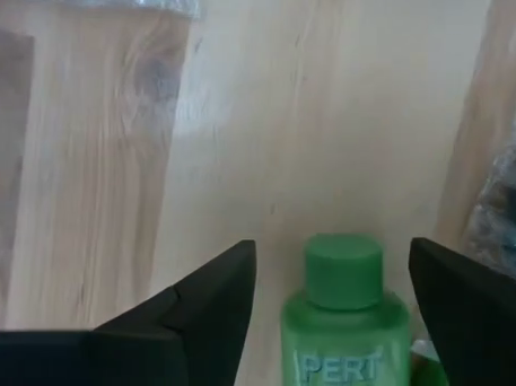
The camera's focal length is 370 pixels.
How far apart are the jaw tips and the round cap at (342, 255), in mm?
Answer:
10
